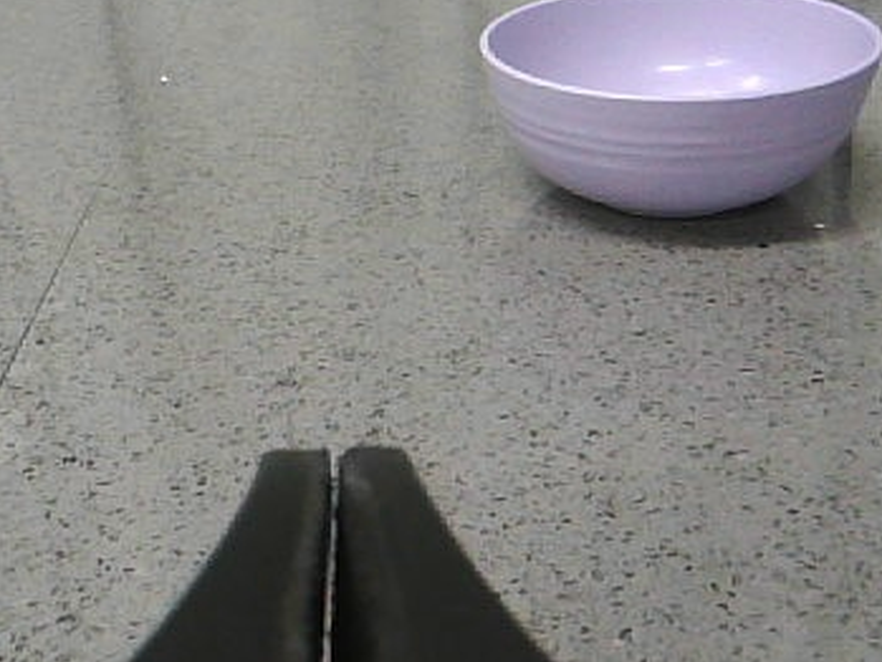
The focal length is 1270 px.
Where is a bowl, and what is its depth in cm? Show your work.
Location: (668, 102)
Edges: (496, 101), (863, 101)
Apparent span = 863 - 496 = 367 px
Actual span ≈ 11.7 cm
Depth = focal length * actual span / apparent span = 1270 * 11.7 / 367 = 40.5 cm
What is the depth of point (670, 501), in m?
0.304
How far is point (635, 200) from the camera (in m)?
0.424
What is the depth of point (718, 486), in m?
0.308
